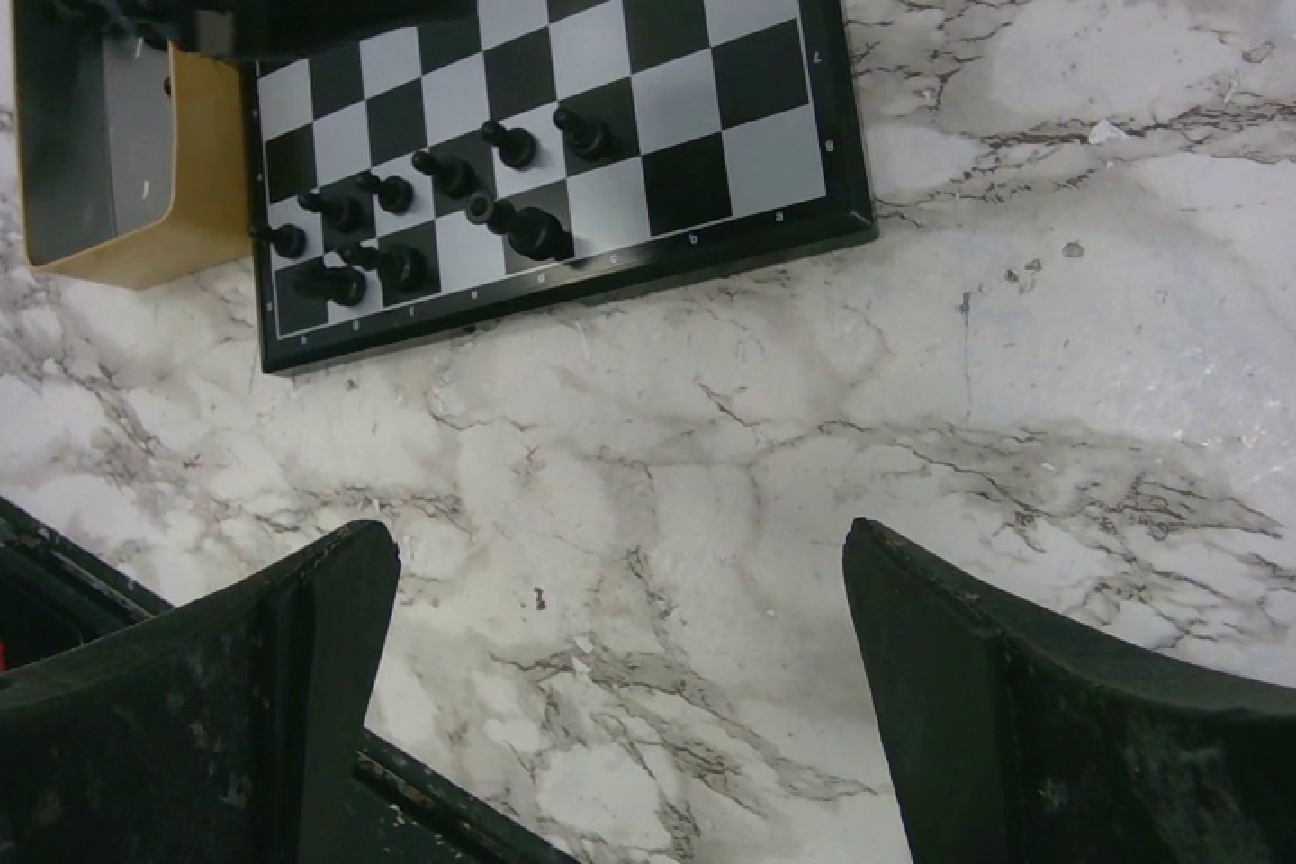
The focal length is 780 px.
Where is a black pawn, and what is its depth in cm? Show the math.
Location: (513, 143)
Endpoints: (489, 121), (531, 163)
Apparent size = sqrt((531 - 489)^2 + (163 - 121)^2) = 59 px
Physical size: about 2.3 cm
Distance from the camera = focal length * physical size / apparent size = 780 * 2.3 / 59 = 30.4 cm
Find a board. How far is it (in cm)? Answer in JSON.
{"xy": [720, 189], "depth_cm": 27.6}
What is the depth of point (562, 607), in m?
0.317
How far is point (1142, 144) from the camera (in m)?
0.239
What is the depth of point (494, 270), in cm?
31.3
